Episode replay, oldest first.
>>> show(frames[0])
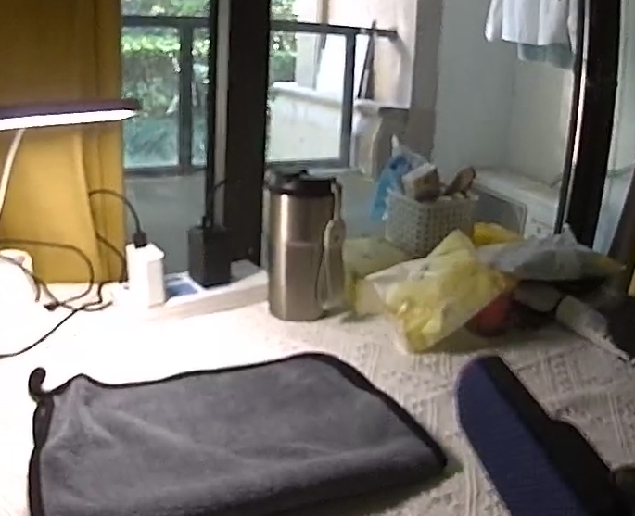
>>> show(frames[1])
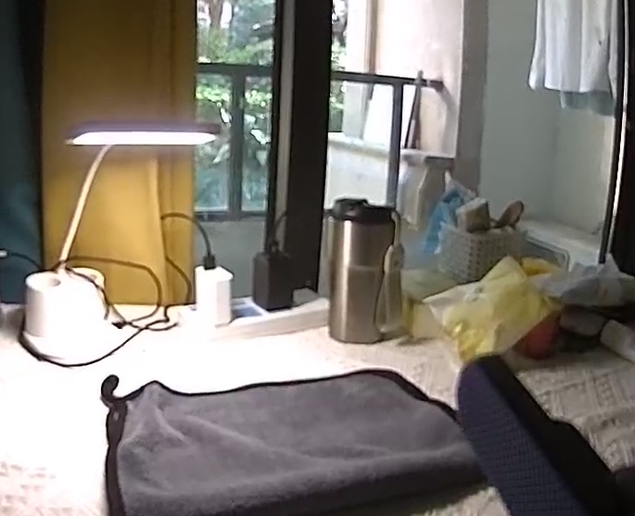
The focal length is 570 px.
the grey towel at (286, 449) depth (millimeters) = 439
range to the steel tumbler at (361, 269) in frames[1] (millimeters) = 647
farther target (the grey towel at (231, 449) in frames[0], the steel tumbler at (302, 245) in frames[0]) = steel tumbler
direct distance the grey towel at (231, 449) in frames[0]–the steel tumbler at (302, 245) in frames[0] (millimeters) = 259
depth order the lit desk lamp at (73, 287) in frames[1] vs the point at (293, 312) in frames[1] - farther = point at (293, 312) in frames[1]
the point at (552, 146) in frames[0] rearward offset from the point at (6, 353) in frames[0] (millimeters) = 2054
